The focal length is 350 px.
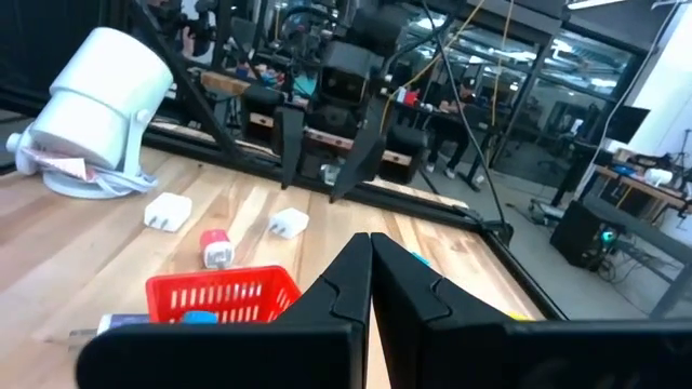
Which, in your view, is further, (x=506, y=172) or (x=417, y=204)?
(x=506, y=172)

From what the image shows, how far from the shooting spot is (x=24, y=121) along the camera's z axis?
59.7cm

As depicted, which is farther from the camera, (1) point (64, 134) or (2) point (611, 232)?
(2) point (611, 232)

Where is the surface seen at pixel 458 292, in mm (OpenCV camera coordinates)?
(22, 20, 68)

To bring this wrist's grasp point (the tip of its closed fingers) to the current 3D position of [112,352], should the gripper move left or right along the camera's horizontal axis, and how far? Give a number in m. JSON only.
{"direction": "left", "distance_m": 0.034}

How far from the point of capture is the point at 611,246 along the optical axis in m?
2.875

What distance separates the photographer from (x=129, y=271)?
1.119 ft

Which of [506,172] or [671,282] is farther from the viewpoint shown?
[506,172]

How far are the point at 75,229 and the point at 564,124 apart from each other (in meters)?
4.915

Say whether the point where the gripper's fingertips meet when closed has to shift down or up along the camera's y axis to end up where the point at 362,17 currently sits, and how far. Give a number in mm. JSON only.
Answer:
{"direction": "up", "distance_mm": 185}

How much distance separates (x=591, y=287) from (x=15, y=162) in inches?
126.91

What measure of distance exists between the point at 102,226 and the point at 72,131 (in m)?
0.110

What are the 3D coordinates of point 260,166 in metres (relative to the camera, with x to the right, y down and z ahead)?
(-0.156, -0.045, 0.652)

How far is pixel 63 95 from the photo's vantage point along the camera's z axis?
0.397 meters

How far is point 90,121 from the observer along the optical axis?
39.8 cm

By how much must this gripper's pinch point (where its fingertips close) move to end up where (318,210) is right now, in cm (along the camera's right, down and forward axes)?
(-5.5, 1.3, 49.1)

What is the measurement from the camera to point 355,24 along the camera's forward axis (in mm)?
340

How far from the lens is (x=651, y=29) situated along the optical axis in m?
3.940

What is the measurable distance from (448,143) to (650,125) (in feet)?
7.098

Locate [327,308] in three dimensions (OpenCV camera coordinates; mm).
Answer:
(-3, 21, 63)

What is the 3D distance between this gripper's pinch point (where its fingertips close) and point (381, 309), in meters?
0.024

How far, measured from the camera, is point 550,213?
11.995 ft

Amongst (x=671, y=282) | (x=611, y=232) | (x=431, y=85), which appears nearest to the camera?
(x=671, y=282)

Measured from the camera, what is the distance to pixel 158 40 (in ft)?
1.841

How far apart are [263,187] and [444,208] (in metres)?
0.377

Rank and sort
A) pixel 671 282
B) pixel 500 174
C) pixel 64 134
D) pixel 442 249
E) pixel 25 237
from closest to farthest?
pixel 25 237, pixel 64 134, pixel 442 249, pixel 671 282, pixel 500 174

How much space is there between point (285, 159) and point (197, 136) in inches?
17.95
